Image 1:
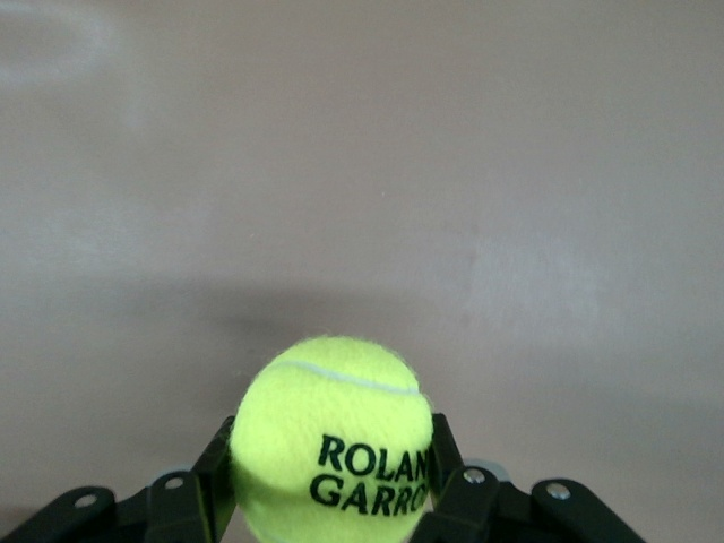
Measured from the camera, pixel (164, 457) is 33.5 centimetres away.
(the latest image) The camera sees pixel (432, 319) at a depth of 32.4 centimetres.
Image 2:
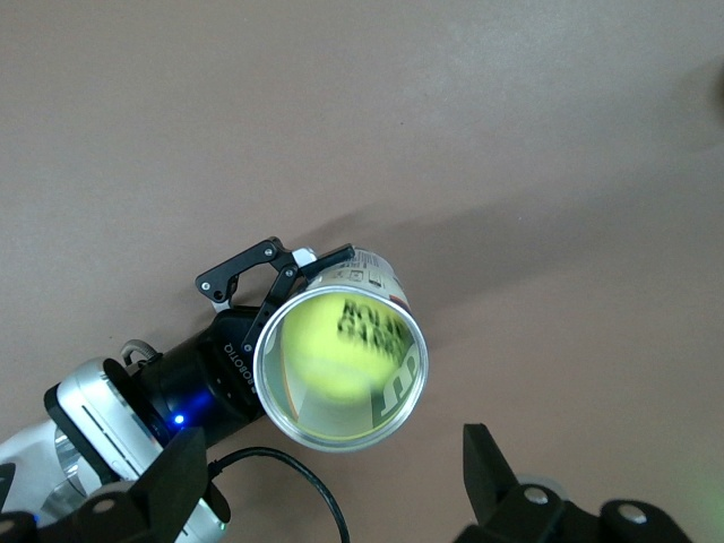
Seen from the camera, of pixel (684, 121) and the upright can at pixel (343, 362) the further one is pixel (684, 121).
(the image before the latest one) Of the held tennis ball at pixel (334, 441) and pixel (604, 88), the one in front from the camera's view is the held tennis ball at pixel (334, 441).
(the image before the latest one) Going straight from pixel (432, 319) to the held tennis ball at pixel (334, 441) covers 21.2 centimetres.
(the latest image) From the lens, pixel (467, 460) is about 14.3 centimetres away.
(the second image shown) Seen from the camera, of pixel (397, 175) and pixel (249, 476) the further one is pixel (249, 476).
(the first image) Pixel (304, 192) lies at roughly 33.5 centimetres from the camera.
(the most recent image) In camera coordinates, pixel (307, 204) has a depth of 37.3 centimetres.
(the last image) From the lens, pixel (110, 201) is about 36.7 centimetres away.
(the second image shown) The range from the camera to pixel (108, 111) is 35.1 centimetres.
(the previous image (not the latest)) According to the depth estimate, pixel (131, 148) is 34.7 centimetres from the camera.
